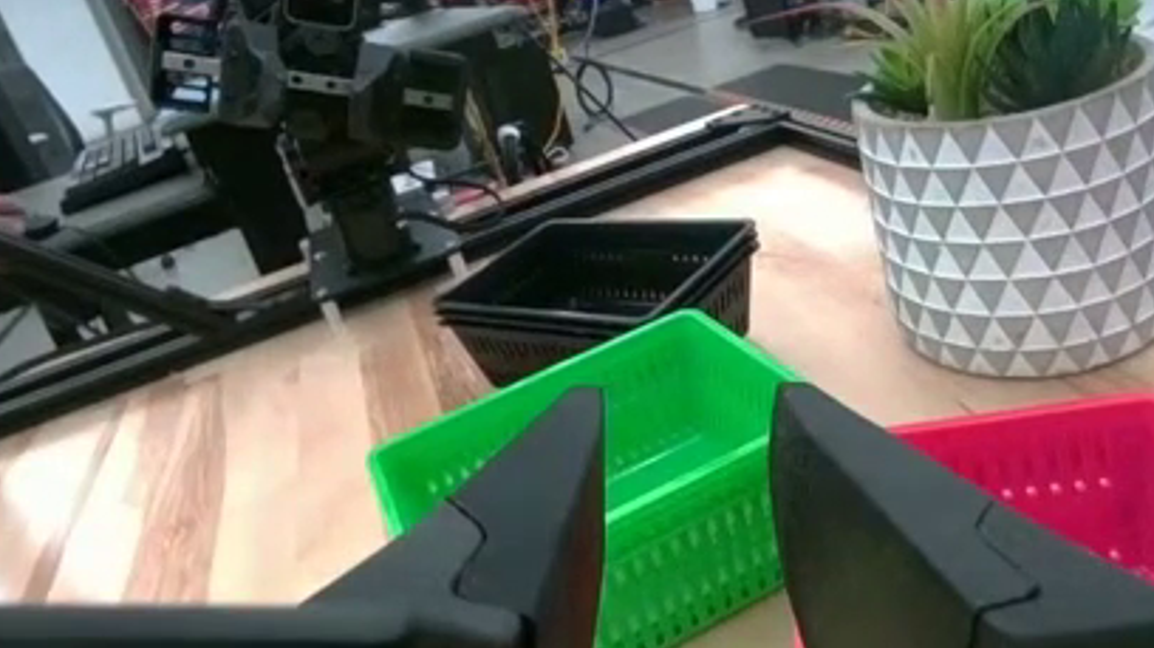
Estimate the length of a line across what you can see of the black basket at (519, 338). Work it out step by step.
True span ≈ 18.9 cm
Opposite edges: (445, 322), (752, 255)
Apparent span = √((752 - 445)² + (322 - 255)²) = 314 px
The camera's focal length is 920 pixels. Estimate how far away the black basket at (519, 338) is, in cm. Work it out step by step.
Depth = focal length × true span / apparent span = 920 × 18.9 / 314 = 55.4 cm
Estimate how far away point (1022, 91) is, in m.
0.390
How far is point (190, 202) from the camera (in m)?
1.253
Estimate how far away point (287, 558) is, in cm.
47.9
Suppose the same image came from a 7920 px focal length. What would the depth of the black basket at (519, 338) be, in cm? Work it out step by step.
Depth = focal length × true span / apparent span = 7920 × 18.9 / 314 = 476.7 cm
